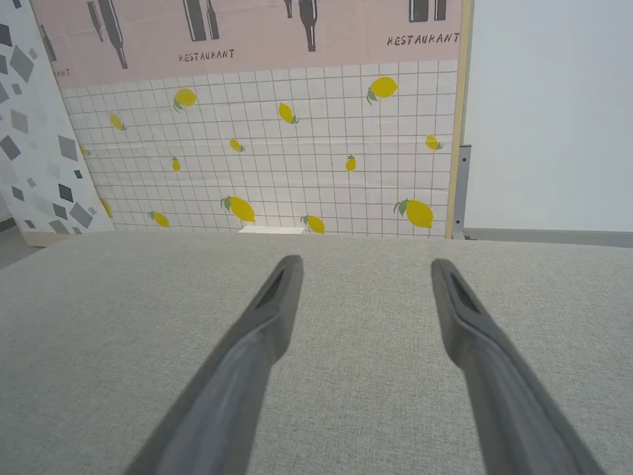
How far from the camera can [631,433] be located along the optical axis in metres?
0.175

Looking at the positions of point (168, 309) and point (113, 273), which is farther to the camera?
point (113, 273)

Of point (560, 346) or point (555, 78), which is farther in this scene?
point (555, 78)

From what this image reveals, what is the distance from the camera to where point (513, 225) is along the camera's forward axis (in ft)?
3.421

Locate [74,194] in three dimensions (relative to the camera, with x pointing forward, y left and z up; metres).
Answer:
(1.340, 0.935, 0.168)

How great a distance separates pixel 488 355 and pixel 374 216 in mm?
952

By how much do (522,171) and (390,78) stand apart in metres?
0.528

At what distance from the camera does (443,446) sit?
19.4 cm

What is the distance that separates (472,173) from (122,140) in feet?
3.880

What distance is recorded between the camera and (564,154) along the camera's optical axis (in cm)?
90.5

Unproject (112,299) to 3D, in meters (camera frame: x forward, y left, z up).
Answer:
(0.401, 0.236, -0.073)

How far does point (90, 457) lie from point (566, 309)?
407 mm

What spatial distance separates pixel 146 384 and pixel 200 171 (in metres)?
0.948

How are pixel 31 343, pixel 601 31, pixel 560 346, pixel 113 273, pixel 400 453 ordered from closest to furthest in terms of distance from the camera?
pixel 400 453
pixel 560 346
pixel 31 343
pixel 113 273
pixel 601 31

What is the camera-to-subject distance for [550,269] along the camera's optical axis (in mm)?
353

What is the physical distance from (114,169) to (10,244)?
0.881 meters

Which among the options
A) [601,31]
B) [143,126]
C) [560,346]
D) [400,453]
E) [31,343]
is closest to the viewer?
[400,453]

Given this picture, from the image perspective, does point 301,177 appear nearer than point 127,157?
Yes

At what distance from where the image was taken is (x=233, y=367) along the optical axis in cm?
7.1

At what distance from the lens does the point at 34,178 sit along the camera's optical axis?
4.476 ft

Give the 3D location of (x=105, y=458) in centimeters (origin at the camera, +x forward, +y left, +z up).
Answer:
(22.9, 14.2, -14.9)

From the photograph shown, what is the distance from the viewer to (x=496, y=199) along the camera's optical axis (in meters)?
1.023

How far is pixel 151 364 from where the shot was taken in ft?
0.975
